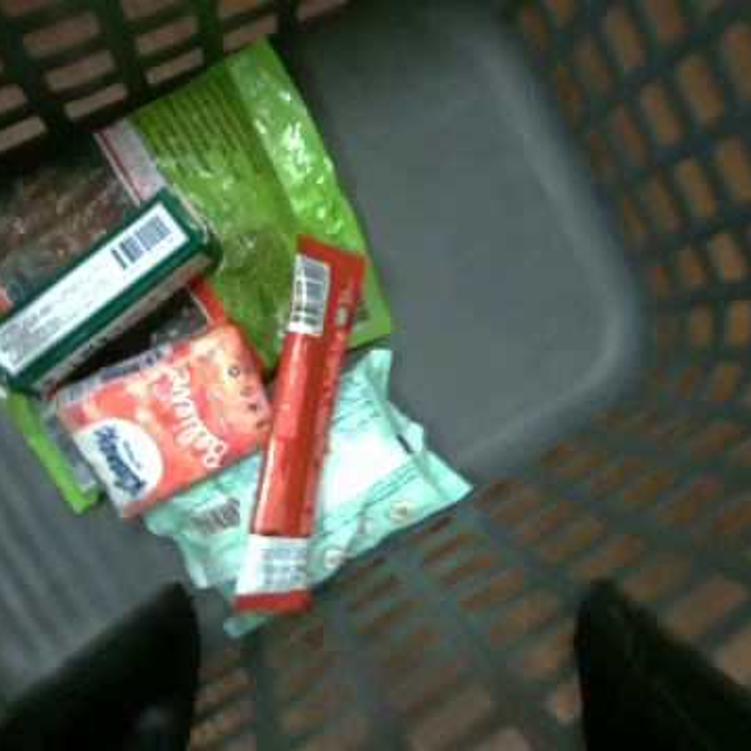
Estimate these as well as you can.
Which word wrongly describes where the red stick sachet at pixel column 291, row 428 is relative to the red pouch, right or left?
left

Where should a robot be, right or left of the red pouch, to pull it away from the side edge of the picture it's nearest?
right

